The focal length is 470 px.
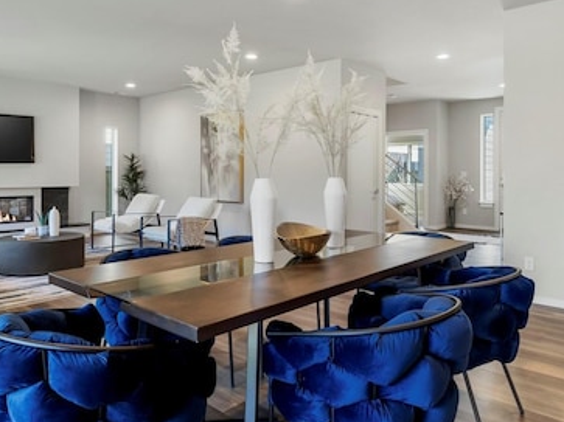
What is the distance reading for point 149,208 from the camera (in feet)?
24.2

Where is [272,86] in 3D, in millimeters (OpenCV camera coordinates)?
(-146, -1841, 6744)

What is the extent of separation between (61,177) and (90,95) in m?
1.75

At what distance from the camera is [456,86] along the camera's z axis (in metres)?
7.94

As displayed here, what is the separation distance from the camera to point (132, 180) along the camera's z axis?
9084mm

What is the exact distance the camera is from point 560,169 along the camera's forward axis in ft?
13.2

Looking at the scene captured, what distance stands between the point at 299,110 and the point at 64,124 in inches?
270

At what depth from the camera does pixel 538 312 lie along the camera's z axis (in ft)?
13.1

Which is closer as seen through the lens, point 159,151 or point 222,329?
point 222,329

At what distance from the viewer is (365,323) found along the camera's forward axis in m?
2.15

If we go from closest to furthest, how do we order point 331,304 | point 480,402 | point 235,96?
1. point 235,96
2. point 480,402
3. point 331,304

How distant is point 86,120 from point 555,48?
766 centimetres

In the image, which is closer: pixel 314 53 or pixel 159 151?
pixel 314 53

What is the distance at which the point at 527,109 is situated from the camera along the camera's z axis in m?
4.14

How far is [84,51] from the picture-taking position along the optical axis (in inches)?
226

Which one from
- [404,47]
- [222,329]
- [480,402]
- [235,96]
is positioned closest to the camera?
[222,329]

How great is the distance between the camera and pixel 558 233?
4085 millimetres

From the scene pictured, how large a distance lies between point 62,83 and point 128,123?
65.1 inches

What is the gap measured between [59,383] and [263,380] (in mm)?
1540

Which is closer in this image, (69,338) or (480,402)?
(69,338)

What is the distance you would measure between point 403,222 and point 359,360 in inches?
299

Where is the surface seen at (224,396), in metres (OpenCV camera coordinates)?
(-0.31, 0.96, 2.54)

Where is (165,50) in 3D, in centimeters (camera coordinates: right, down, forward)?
(-146, -201, 568)
